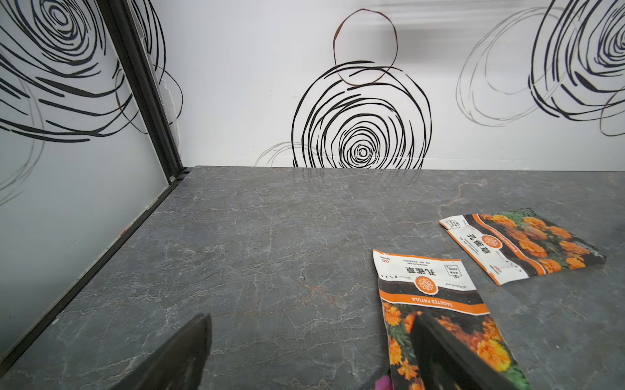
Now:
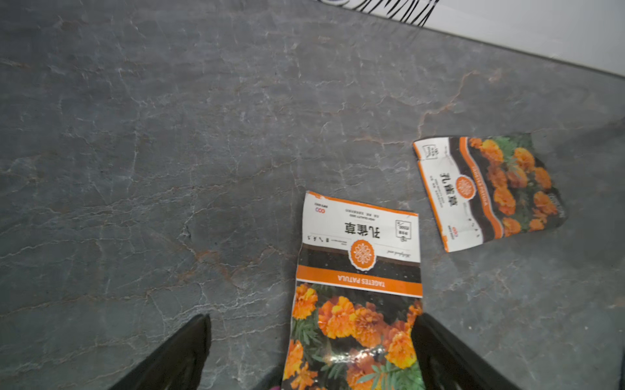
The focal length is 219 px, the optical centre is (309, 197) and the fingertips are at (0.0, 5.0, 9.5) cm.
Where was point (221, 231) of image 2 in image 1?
[323, 275]
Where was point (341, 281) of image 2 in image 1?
[415, 301]
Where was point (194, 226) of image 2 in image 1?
[306, 272]
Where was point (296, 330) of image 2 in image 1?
[390, 331]
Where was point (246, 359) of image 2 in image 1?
[356, 359]
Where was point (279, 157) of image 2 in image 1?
[350, 235]
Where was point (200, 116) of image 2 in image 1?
[302, 220]
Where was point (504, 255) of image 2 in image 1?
[558, 287]
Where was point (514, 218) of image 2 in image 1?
[549, 258]
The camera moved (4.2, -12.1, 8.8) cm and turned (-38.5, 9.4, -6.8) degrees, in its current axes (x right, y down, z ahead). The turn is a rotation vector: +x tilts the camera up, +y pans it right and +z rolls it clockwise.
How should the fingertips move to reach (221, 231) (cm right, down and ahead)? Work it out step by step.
Same point in image 1: (323, 275)
Lens distortion: small
Corrected for the turn = (323, 275) rotated by (38.5, -9.4, 6.8) degrees = (285, 121)
Disparity in y = 121 - 231 = -110 px
Pixels from centre = 121 - 197 = -76 px
Depth = (focal length * move down - pixels from centre * move ahead) / disparity = (219 * (-12.1) - (-76) * 8.8) / (-110) = (-2649.9 - (-668.8)) / (-110) = -1981.1 / (-110) = 18.0 cm
Right of the camera: about -7.3 cm
Down from the camera: about 2.6 cm
Offset = (right, down, depth) - fingertips = (-7.3, 2.6, 18.0) - (0.0, 5.0, 9.5) = (-7.3, -2.4, 8.5) cm
If I closed now, would that point be between the fingertips? no
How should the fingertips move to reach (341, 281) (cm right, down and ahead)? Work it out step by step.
Same point in image 1: (415, 301)
Lens distortion: small
Corrected for the turn = (415, 301) rotated by (38.5, -9.4, 6.8) degrees = (363, 153)
Disparity in y = 153 - 281 = -128 px
Pixels from centre = 153 - 197 = -44 px
Depth = (focal length * move down - pixels from centre * move ahead) / disparity = (219 * (-12.1) - (-44) * 8.8) / (-128) = (-2649.9 - (-387.2)) / (-128) = -2262.7 / (-128) = 17.7 cm
Right of the camera: about 2.5 cm
Down from the camera: about 6.4 cm
Offset = (right, down, depth) - fingertips = (2.5, 6.4, 17.7) - (0.0, 5.0, 9.5) = (2.5, 1.4, 8.2) cm
If I closed now, would that point be between the fingertips? no
